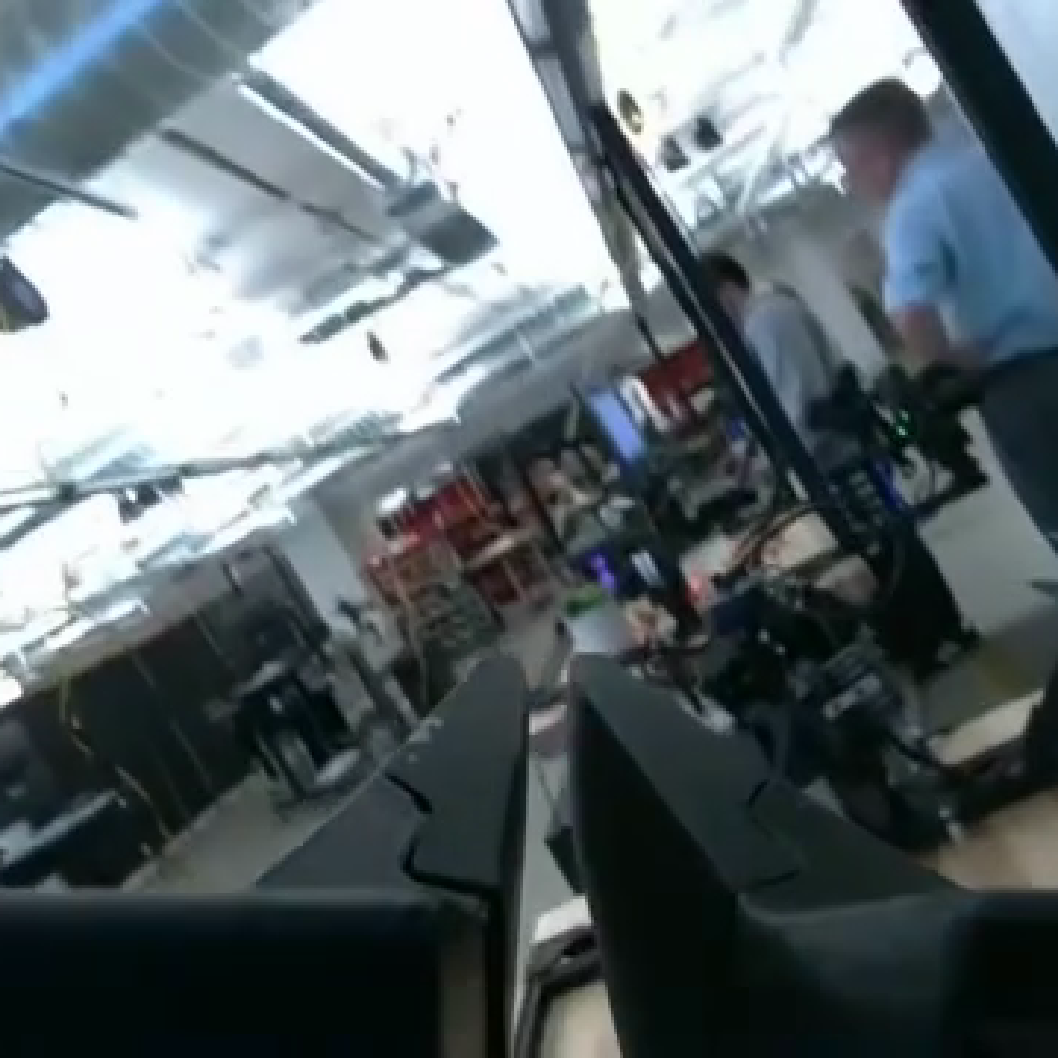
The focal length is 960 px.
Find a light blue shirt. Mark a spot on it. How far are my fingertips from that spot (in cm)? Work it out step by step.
Where the fingertips would meet: pixel (563, 704), depth ≈ 11.0 cm
Light blue shirt: pixel (968, 263), depth ≈ 201.2 cm
Forward = object depth − fingertip depth = 201.2 − 11.0 = 190.2 cm
Right of the fingertips ≈ 104.0 cm
Down from the fingertips ≈ -60.5 cm
Total distance = √(forward² + right² + down²) = √(190.2² + 104.0² + (-60.5)²) = 225.1 cm
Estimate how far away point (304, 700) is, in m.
5.343
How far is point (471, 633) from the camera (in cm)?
532.2
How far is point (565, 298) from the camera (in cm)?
523.4
